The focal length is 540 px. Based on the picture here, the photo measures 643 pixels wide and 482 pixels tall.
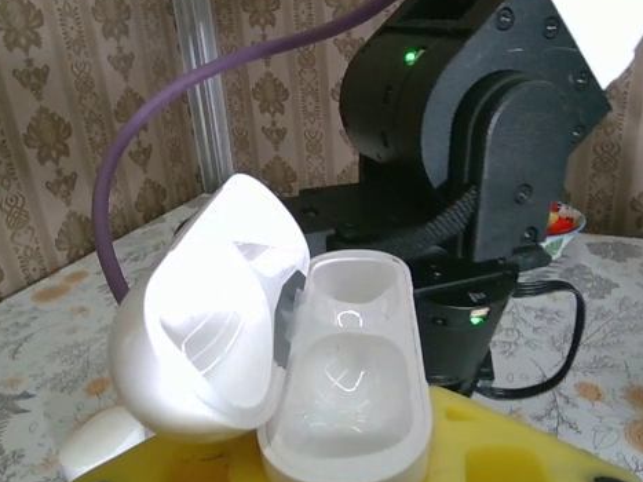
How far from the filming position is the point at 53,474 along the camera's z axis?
1.249ft

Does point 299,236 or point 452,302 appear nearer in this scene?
point 299,236

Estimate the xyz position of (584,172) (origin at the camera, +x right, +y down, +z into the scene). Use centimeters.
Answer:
(34.5, -8.9, 68.7)

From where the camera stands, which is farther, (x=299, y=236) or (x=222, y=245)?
(x=299, y=236)

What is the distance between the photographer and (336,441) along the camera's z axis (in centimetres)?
6.4

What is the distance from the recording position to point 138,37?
0.771 meters

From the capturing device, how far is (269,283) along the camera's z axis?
87 millimetres

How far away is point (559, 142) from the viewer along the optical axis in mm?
162

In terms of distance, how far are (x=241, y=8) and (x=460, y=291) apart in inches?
29.43

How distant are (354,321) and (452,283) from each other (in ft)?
0.372

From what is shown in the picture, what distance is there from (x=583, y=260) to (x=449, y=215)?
1.638ft

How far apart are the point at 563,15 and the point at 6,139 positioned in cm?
63.4

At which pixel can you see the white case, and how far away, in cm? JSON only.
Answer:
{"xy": [349, 423], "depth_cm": 6.6}

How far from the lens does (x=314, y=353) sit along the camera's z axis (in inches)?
2.91

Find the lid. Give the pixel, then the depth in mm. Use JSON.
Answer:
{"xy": [207, 333], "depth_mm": 69}

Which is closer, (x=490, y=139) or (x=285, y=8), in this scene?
(x=490, y=139)

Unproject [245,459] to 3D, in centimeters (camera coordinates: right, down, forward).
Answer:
(-0.9, 2.7, 6.8)

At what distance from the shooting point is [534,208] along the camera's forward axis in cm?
17.1

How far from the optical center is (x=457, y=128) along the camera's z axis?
0.158 m
